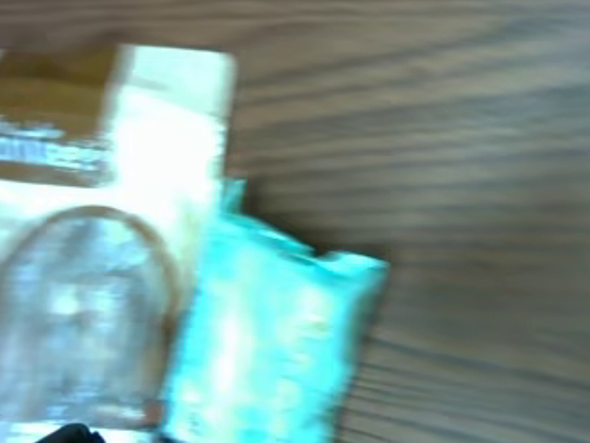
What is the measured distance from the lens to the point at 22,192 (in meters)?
0.27

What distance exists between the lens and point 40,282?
27.6 centimetres

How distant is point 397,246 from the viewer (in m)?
0.23

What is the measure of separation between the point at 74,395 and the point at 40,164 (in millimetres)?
100

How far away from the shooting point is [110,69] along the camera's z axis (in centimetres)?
26.3

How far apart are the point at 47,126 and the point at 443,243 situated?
0.17 m

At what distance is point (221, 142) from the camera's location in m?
0.26

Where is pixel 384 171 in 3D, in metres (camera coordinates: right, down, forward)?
(0.036, -0.020, 0.227)

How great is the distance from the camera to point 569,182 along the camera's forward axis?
19.7 centimetres

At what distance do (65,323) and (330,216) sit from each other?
12.8 centimetres

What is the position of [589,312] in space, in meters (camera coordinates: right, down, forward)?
(0.106, 0.033, 0.196)

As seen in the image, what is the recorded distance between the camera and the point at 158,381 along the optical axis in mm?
262

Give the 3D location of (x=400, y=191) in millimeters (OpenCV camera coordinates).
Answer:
(42, -12, 225)

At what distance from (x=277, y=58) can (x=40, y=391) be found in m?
0.17

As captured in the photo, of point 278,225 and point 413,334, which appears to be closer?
point 413,334

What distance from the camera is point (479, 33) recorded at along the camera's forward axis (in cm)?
20.8

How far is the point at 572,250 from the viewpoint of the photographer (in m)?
0.20

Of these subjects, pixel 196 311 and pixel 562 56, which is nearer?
pixel 562 56

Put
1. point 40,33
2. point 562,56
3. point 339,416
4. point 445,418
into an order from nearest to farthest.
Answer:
point 562,56 < point 445,418 < point 339,416 < point 40,33

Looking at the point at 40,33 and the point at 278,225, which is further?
the point at 40,33

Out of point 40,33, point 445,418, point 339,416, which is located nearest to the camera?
point 445,418

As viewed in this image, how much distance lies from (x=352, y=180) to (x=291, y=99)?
0.138ft

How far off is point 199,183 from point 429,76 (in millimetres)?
105
